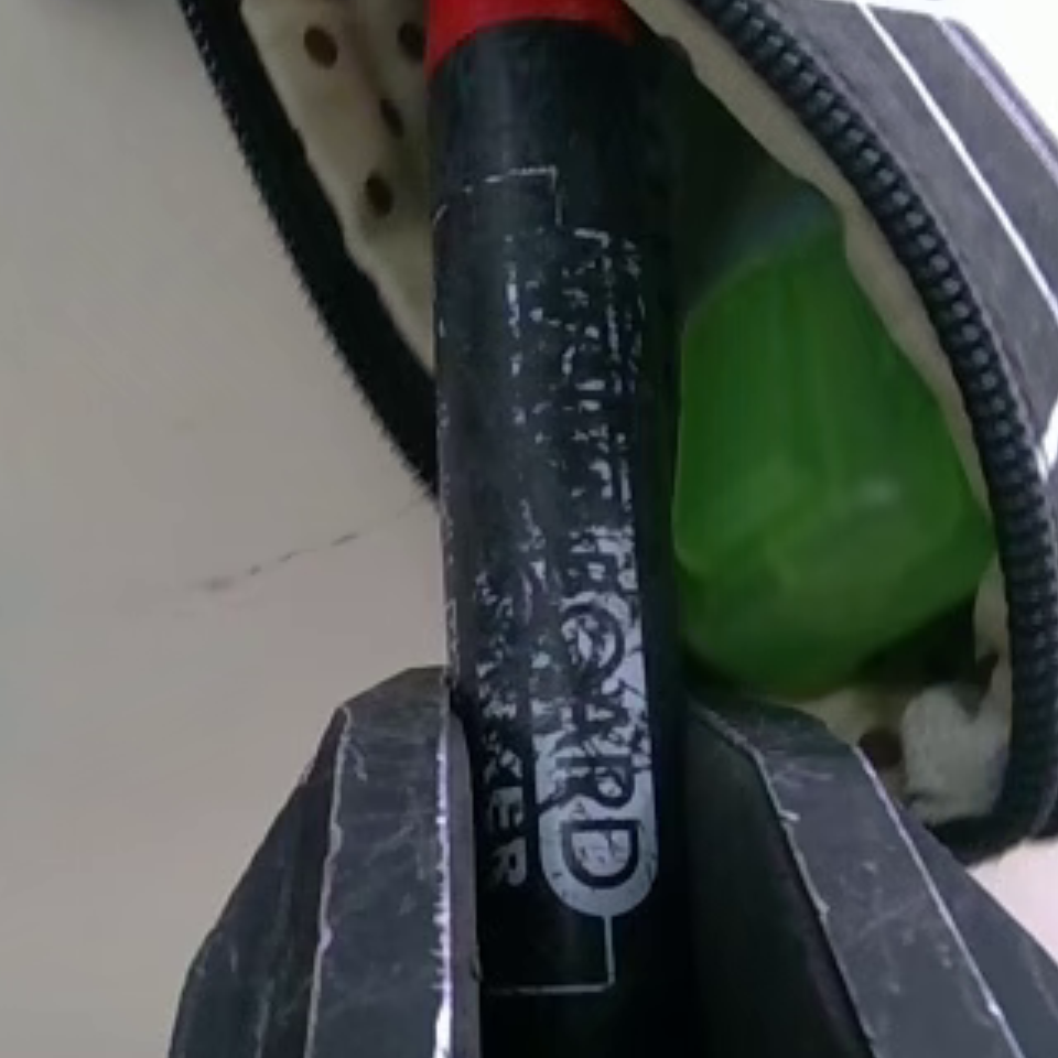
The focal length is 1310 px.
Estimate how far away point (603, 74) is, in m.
0.10
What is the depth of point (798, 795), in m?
0.07
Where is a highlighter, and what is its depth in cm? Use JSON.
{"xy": [824, 464], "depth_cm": 10.5}
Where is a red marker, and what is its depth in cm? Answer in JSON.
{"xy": [557, 580], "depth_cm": 9.1}
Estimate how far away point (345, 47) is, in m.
0.12
